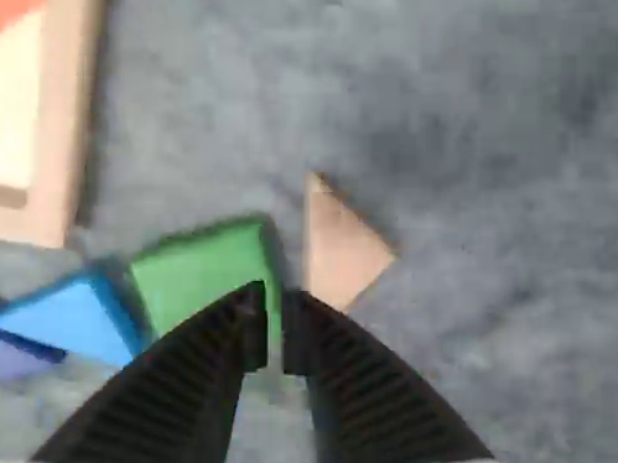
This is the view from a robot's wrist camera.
distance from the tan triangle @ [337, 242] to the green square @ [201, 272] is roughly 3.8 cm
The distance from the camera to the tan triangle @ [337, 242] is 15.5 cm.
As the crow flies, the spot at [191, 358] to the spot at [357, 295] is 7.0 cm.
Measured from the camera, the green square @ [201, 272] is 15.2 cm away.
Along the camera's viewing axis, the spot at [191, 358] is 10.2 cm out.
In this image, the spot at [357, 295] is behind the spot at [152, 352] by roughly 6.2 cm.
The range from the camera to the spot at [98, 462] is 7.9 cm.
The spot at [322, 384] appears at a camera distance of 10.1 cm.
